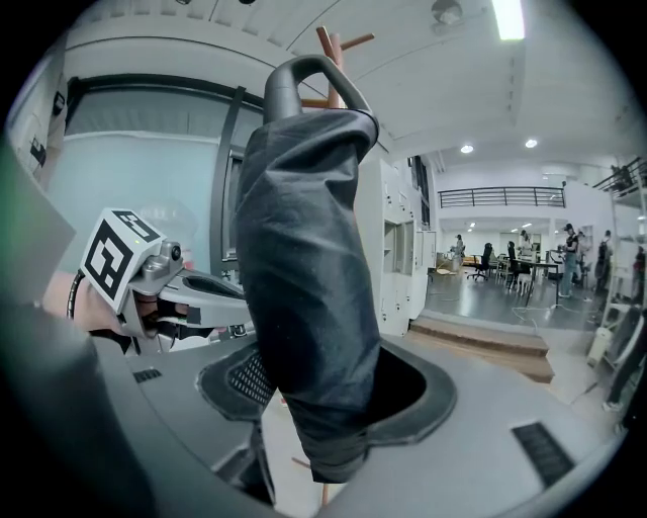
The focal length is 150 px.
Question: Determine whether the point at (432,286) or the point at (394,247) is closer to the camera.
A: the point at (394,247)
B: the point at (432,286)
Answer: A

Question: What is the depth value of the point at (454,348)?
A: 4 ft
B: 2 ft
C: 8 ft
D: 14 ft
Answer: A

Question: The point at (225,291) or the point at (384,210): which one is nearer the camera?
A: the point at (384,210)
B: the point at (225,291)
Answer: B

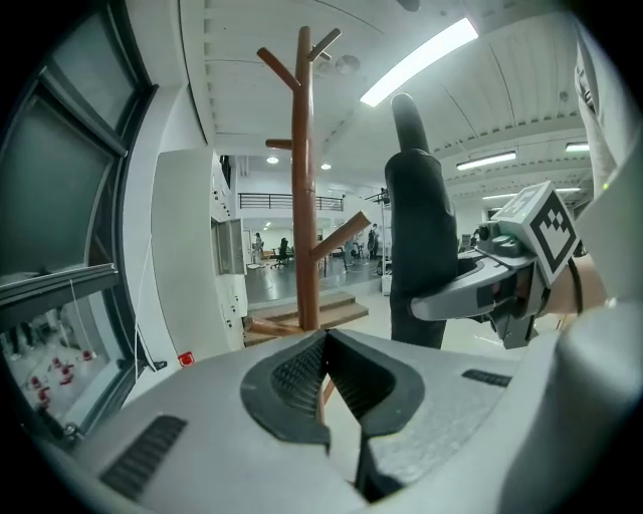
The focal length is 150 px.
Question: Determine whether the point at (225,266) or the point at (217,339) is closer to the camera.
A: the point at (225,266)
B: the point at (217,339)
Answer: B

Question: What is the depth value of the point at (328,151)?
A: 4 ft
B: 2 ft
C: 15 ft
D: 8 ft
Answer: D

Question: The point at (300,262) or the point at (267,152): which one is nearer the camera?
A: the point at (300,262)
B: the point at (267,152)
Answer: A

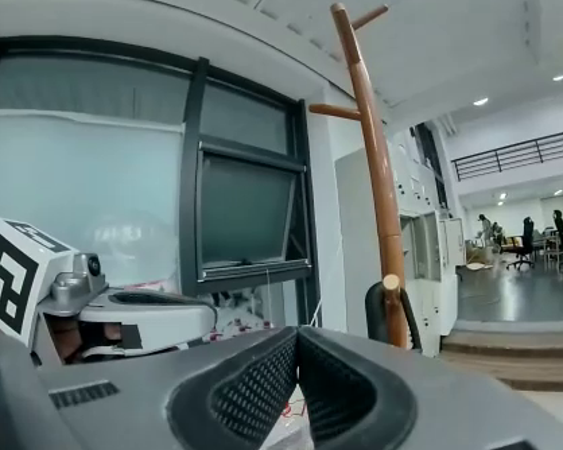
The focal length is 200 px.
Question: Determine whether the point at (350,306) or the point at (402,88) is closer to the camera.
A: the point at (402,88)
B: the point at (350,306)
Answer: B

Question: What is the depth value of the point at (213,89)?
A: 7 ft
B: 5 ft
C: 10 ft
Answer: B

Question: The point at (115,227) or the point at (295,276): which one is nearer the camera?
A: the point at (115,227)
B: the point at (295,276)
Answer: A

